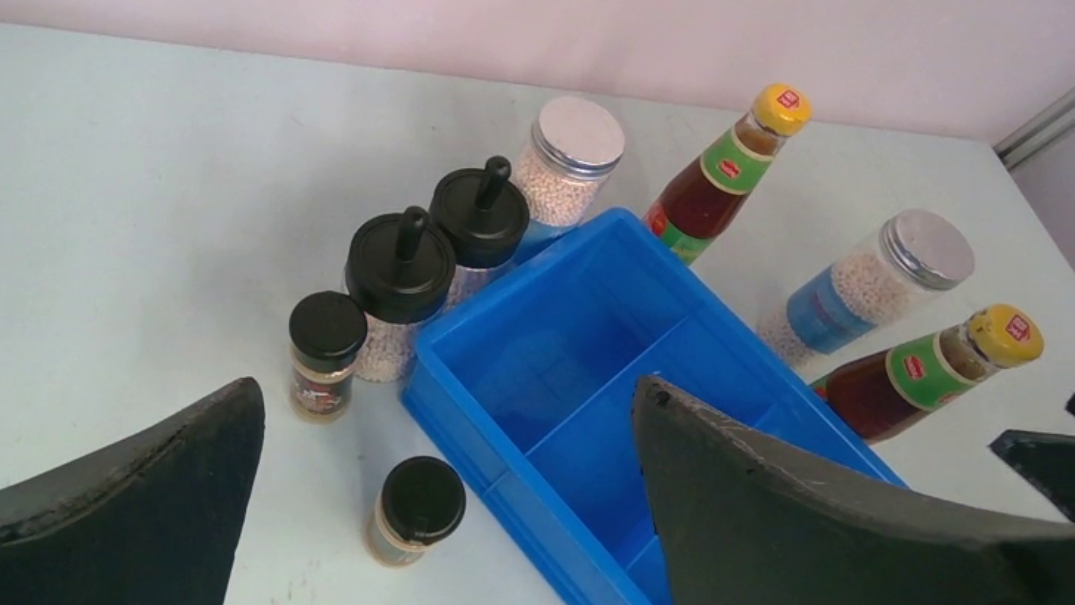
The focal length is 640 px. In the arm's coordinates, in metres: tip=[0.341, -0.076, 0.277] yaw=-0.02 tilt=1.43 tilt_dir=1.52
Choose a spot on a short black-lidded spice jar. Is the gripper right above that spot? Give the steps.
Short black-lidded spice jar: at (419, 508)
Where the gripper would land: (350, 577)
Offset right in the picture: about 0.022 m
Offset up in the picture: about 0.015 m
Picture right, in the arm's axes = (cos(yaw), sin(yaw)) = (cos(-0.02), sin(-0.02)) = (1.000, -0.020)
Picture up, in the arm's axes = (-sin(yaw), cos(yaw)) = (0.020, 1.000)
Move = offset right * picture right + offset up * picture up = 0.022 * (1.000, -0.020) + 0.015 * (0.020, 1.000) = (0.022, 0.015) m
New position = tip + move = (0.341, -0.076) + (0.022, 0.015) = (0.363, -0.061) m
Distance to move = sqrt(0.022^2 + 0.015^2) = 0.027 m
Lined up (within 0.02 m)? 0.027 >= 0.02, so no
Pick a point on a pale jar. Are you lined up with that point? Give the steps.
Pale jar: at (571, 154)
Where the gripper would land: (350, 577)
Offset right in the picture: about 0.099 m
Offset up in the picture: about 0.214 m
Picture right, in the arm's axes = (cos(yaw), sin(yaw)) = (cos(-0.02), sin(-0.02)) = (1.000, -0.020)
Picture up, in the arm's axes = (-sin(yaw), cos(yaw)) = (0.020, 1.000)
Move = offset right * picture right + offset up * picture up = 0.099 * (1.000, -0.020) + 0.214 * (0.020, 1.000) = (0.103, 0.212) m
New position = tip + move = (0.341, -0.076) + (0.103, 0.212) = (0.444, 0.136) m
Distance to move = sqrt(0.103^2 + 0.212^2) = 0.236 m
Lined up (within 0.02 m)? 0.236 >= 0.02, so no
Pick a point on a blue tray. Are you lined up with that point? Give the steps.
Blue tray: at (518, 354)
Where the gripper would land: (350, 577)
Offset right in the picture: about 0.109 m
Offset up in the picture: about 0.156 m
Picture right, in the arm's axes = (cos(yaw), sin(yaw)) = (cos(-0.02), sin(-0.02)) = (1.000, -0.020)
Picture up, in the arm's axes = (-sin(yaw), cos(yaw)) = (0.020, 1.000)
Move = offset right * picture right + offset up * picture up = 0.109 * (1.000, -0.020) + 0.156 * (0.020, 1.000) = (0.112, 0.154) m
New position = tip + move = (0.341, -0.076) + (0.112, 0.154) = (0.453, 0.078) m
Distance to move = sqrt(0.112^2 + 0.154^2) = 0.190 m
Lined up (within 0.02 m)? 0.190 >= 0.02, so no
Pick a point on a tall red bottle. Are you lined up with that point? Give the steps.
Tall red bottle: at (724, 183)
Where the gripper would land: (350, 577)
Offset right in the picture: about 0.216 m
Offset up in the picture: about 0.231 m
Picture right, in the arm's axes = (cos(yaw), sin(yaw)) = (cos(-0.02), sin(-0.02)) = (1.000, -0.020)
Picture up, in the arm's axes = (-sin(yaw), cos(yaw)) = (0.020, 1.000)
Move = offset right * picture right + offset up * picture up = 0.216 * (1.000, -0.020) + 0.231 * (0.020, 1.000) = (0.221, 0.227) m
New position = tip + move = (0.341, -0.076) + (0.221, 0.227) = (0.562, 0.151) m
Distance to move = sqrt(0.221^2 + 0.227^2) = 0.317 m
Lined up (within 0.02 m)? 0.317 >= 0.02, so no
